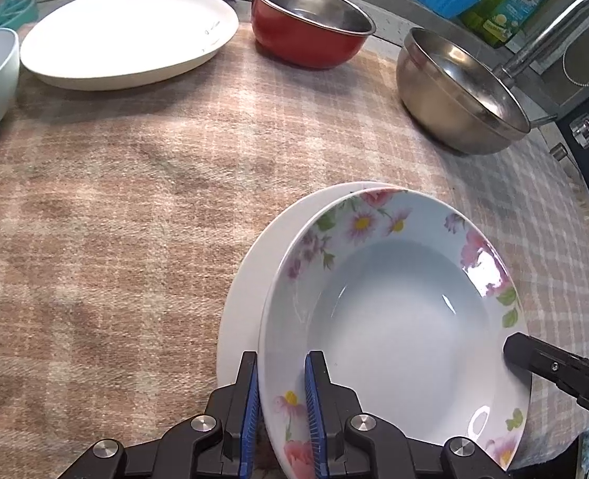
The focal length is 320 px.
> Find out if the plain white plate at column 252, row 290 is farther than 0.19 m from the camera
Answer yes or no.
no
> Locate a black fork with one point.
This image doesn't seem to have a black fork in it.
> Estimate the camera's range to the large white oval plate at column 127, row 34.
about 0.218 m
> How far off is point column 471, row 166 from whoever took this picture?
about 0.288 m
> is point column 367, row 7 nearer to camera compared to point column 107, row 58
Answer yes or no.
no
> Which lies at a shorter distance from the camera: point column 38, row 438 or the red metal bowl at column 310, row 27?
point column 38, row 438
